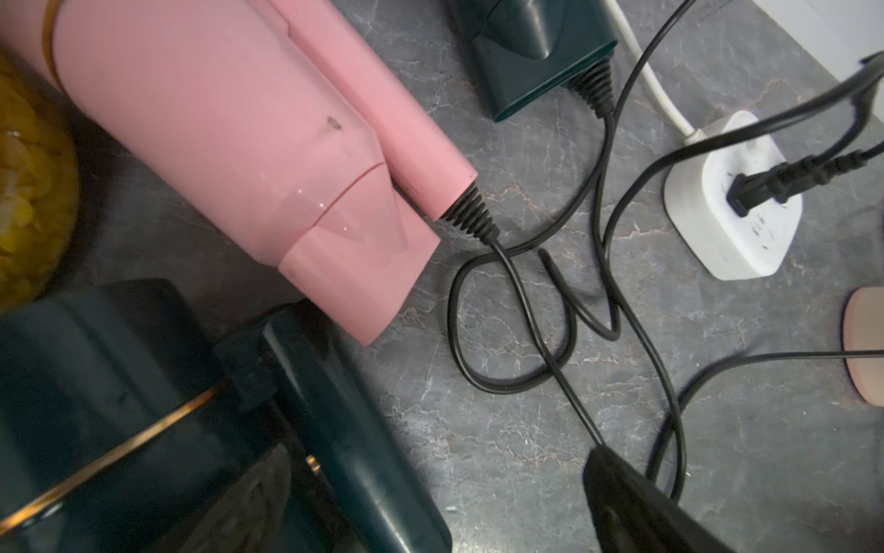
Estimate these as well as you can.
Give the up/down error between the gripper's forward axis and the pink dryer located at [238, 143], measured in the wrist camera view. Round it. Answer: Up: 8 centimeters.
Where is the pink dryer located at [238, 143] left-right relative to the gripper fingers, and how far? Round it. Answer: Left: 6 centimeters.
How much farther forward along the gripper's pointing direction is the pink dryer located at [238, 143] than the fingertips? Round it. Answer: 4 centimeters.
